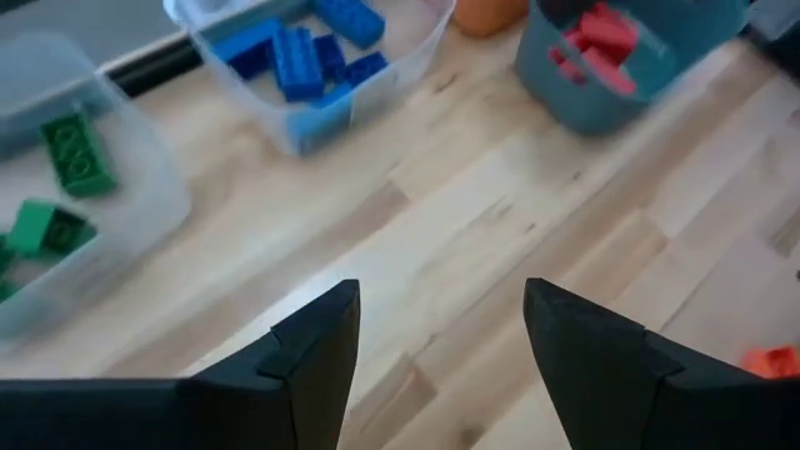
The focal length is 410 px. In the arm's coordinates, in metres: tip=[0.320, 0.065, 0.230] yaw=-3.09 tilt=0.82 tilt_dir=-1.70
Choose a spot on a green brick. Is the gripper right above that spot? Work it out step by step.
Green brick: at (76, 151)
Going straight down, the gripper lands at: (363, 381)
Gap right in the picture ≈ -0.233 m
Gap up in the picture ≈ 0.160 m
Picture right, in the arm's axes = (cos(yaw), sin(yaw)) = (cos(-3.09), sin(-3.09)) = (-0.999, -0.052)
Picture up, in the arm's axes = (-sin(yaw), cos(yaw)) = (0.052, -0.999)
Move = gap right * picture right + gap up * picture up = -0.233 * (-0.999, -0.052) + 0.160 * (0.052, -0.999) = (0.241, -0.148) m
Goal = tip + move = (0.320, 0.065) + (0.241, -0.148) = (0.561, -0.083) m
Length of the move = sqrt(0.241^2 + (-0.148)^2) = 0.283 m
Lined up (within 0.02 m)? 0.283 >= 0.02, so no
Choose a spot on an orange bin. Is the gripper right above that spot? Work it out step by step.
Orange bin: at (481, 20)
Going straight down, the gripper lands at: (363, 381)
Gap right in the picture ≈ 0.099 m
Gap up in the picture ≈ 0.337 m
Picture right, in the arm's axes = (cos(yaw), sin(yaw)) = (cos(-3.09), sin(-3.09)) = (-0.999, -0.052)
Picture up, in the arm's axes = (-sin(yaw), cos(yaw)) = (0.052, -0.999)
Move = gap right * picture right + gap up * picture up = 0.099 * (-0.999, -0.052) + 0.337 * (0.052, -0.999) = (-0.081, -0.342) m
Goal = tip + move = (0.320, 0.065) + (-0.081, -0.342) = (0.239, -0.277) m
Length of the move = sqrt((-0.081)^2 + (-0.342)^2) = 0.351 m
Lined up (within 0.02 m)? 0.351 >= 0.02, so no
